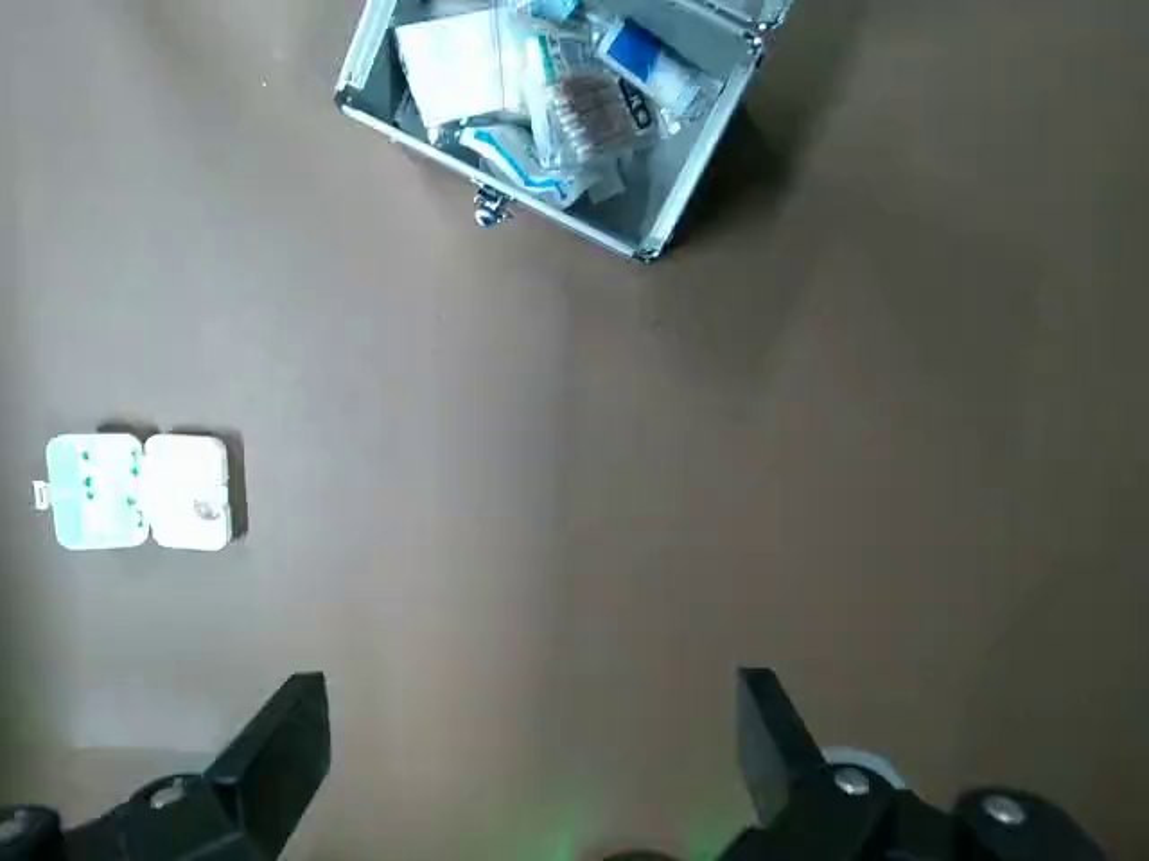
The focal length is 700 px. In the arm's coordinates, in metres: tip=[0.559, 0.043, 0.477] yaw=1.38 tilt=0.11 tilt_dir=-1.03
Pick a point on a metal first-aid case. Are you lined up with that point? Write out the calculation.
Metal first-aid case: pixel (724, 36)
Where the gripper would land: (610, 396)
Gap right in the image ≈ 0.079 m
Gap up in the image ≈ 0.254 m
Image right, in the arm's axes = (cos(yaw), sin(yaw)) = (cos(1.38), sin(1.38)) = (0.190, 0.982)
Image up, in the arm's axes = (-sin(yaw), cos(yaw)) = (-0.982, 0.190)
Move = gap right × image right + gap up × image up = 0.079 × (0.190, 0.982) + 0.254 × (-0.982, 0.190) = (-0.234, 0.126) m
New position = tip + move = (0.559, 0.043) + (-0.234, 0.126) = (0.325, 0.169) m
Length of the move = √((-0.234)² + 0.126²) = 0.266 m
Lined up (within 0.02 m)? 0.266 ≥ 0.02, so no
